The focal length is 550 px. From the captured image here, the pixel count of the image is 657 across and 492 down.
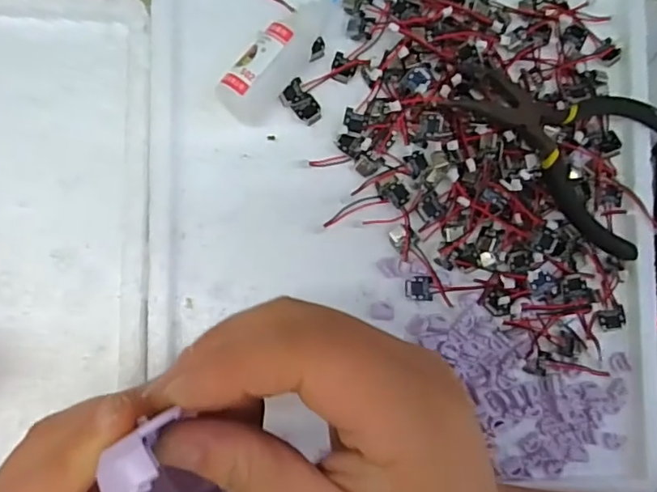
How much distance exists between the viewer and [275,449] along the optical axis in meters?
0.151

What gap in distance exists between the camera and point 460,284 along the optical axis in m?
0.283

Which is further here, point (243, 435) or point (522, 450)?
point (522, 450)

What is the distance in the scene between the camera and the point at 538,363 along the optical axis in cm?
28.1

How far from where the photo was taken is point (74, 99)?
0.273 m

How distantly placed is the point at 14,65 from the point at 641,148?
0.318 m

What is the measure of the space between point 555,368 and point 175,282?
0.196 metres

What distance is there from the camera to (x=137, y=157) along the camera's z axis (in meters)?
0.265

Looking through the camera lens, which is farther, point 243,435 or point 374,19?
point 374,19

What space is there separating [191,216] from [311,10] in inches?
4.46

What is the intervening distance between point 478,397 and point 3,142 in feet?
0.868

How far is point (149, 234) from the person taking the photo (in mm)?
262

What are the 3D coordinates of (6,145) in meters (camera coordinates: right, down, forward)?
(-0.158, -0.048, 0.268)

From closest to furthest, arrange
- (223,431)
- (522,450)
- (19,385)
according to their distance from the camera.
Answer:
(223,431), (19,385), (522,450)

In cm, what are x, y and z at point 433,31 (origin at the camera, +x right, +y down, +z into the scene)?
(5.1, -10.6, 28.9)

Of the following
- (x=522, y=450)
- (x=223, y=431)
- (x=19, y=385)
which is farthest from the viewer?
(x=522, y=450)

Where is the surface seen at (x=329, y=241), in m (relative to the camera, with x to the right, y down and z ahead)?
(0.000, -0.001, 0.277)

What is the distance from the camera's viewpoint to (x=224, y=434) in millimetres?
149

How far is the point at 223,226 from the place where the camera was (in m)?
0.274

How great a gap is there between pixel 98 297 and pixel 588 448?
255mm

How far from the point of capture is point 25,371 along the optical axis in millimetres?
250

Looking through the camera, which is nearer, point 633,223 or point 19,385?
point 19,385

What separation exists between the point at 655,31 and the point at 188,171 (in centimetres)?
27.7
